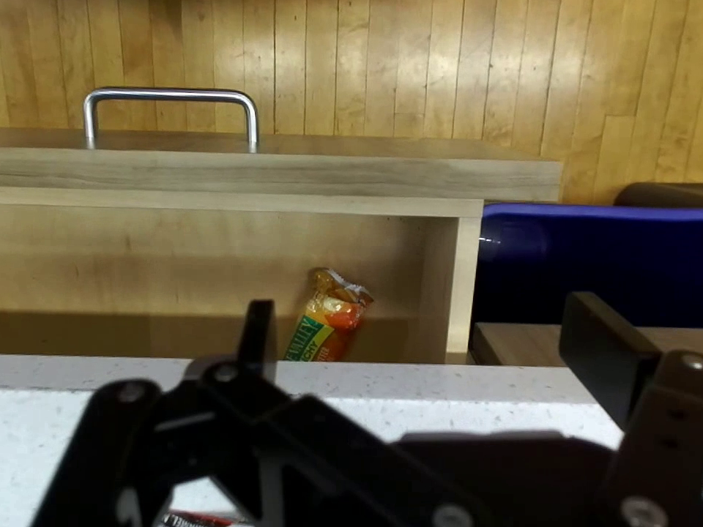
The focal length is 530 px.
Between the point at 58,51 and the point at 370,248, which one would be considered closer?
the point at 370,248

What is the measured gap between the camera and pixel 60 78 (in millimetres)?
995

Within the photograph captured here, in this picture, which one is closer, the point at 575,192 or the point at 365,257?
the point at 365,257

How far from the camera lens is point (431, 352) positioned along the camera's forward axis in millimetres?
355

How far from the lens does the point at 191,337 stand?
403mm

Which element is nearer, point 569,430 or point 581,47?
point 569,430

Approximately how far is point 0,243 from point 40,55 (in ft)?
2.60

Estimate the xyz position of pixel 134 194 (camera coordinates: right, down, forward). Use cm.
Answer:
(-11.1, -3.5, 26.6)

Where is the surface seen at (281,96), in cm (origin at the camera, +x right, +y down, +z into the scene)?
(-13.6, -32.2, 102.3)

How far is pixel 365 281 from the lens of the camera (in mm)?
397

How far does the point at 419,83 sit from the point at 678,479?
3.358 feet

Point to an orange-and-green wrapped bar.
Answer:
[329,315]

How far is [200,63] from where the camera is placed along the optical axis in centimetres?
99.9

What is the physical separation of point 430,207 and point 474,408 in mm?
103

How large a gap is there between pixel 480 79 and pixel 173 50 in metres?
0.59

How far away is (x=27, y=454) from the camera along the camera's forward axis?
0.826ft

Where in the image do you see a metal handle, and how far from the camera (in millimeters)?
(172, 96), 319 millimeters

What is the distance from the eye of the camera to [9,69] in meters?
0.99

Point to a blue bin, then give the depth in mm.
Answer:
[637, 220], 624 mm

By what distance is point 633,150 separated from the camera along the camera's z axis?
1.08m
